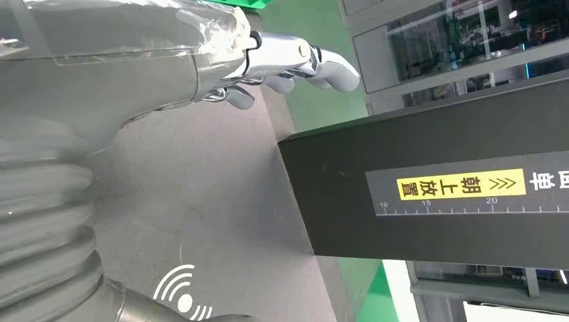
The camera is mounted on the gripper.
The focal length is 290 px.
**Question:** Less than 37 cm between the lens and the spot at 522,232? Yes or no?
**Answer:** Yes.

